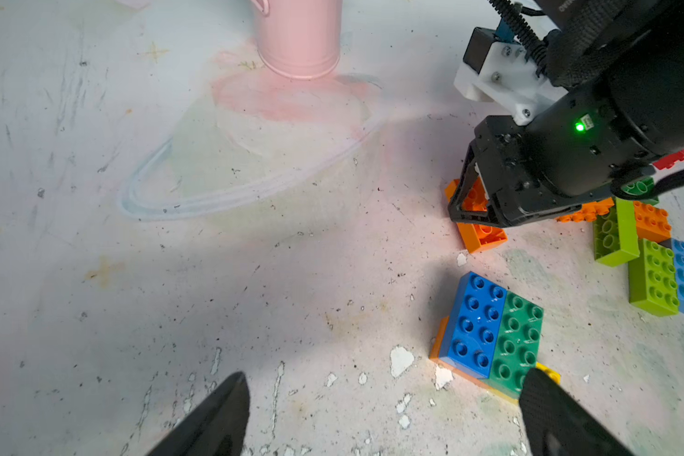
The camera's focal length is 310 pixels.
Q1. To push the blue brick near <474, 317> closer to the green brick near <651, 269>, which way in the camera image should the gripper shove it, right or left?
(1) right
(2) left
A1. (1)

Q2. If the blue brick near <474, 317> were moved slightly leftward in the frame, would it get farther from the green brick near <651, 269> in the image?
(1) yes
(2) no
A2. (1)

